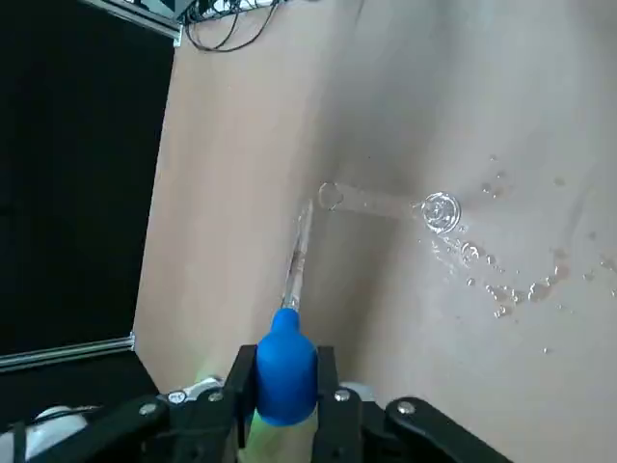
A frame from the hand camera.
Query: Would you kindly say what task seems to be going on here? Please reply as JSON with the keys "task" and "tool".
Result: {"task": "handling liquid near a clear tube", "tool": "dropper held in a gripper"}
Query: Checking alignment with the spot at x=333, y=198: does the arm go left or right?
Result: Right.
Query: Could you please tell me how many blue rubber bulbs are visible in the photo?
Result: One
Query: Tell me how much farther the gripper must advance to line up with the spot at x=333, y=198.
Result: Approximately 23 centimeters.
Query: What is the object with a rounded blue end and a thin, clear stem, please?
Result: A pipette (dropper)
